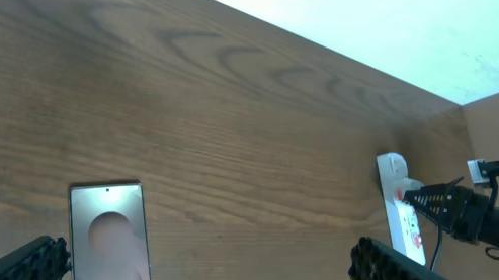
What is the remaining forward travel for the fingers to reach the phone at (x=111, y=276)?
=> About 16.5 centimetres.
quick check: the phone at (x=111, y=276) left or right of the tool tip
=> Left.
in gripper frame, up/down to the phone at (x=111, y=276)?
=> 19.7 centimetres down.
